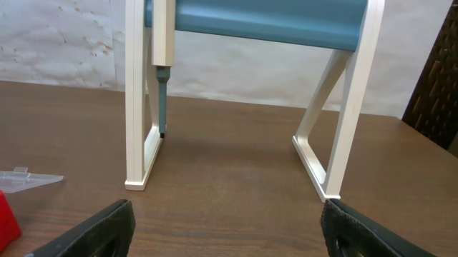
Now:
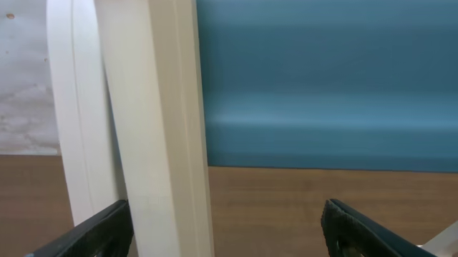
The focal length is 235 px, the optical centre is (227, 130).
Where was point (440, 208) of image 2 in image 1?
[324, 127]
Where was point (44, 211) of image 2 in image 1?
[58, 109]
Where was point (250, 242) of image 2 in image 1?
[202, 131]
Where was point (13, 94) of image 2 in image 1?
[30, 25]
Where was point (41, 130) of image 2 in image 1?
[50, 57]
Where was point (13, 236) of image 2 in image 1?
[39, 118]
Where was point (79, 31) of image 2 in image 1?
out of view
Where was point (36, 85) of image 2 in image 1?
[51, 20]
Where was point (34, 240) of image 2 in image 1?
[55, 120]
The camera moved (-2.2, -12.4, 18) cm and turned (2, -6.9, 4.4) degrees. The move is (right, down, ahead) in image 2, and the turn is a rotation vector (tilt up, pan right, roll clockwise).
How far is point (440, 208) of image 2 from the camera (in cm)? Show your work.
Same point in image 1: (324, 127)
Lens distortion: small
With the camera's turn undone = (324, 127) rotated by (-2, 6.9, -4.4) degrees = (359, 126)
Parallax in y = 126 − 208 = -82 px
Pixels from centre = 126 − 130 = -4 px
Depth = (focal length × move down − pixels from centre × move ahead) ÷ parallax = (235 × (-12.4) − (-4) × 18) ÷ (-82) = (-2914 − (-72)) ÷ (-82) = -2842 ÷ (-82) = 34.7 cm
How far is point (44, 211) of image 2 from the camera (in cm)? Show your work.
Same point in image 1: (58, 109)
Lens distortion: small
With the camera's turn undone = (58, 109) rotated by (-2, 6.9, -4.4) degrees = (97, 129)
Parallax in y = 129 − 211 = -82 px
Pixels from centre = 129 − 130 = -1 px
Depth = (focal length × move down − pixels from centre × move ahead) ÷ parallax = (235 × (-12.4) − (-1) × 18) ÷ (-82) = (-2914 − (-18)) ÷ (-82) = -2896 ÷ (-82) = 35.3 cm
